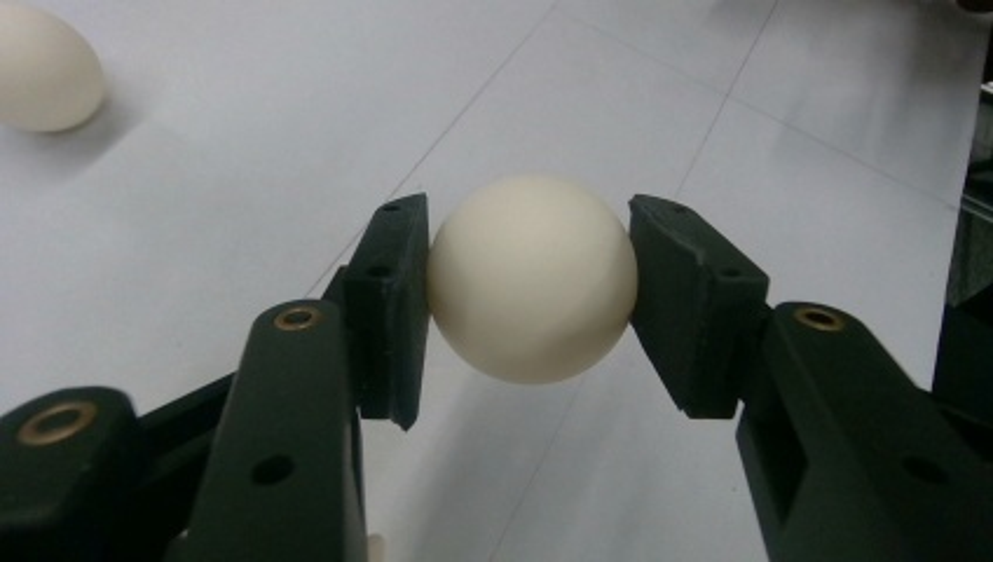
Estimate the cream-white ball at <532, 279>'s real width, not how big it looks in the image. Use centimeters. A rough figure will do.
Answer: Probably around 4cm.
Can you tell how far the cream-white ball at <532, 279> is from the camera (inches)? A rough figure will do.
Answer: 4in, roughly.
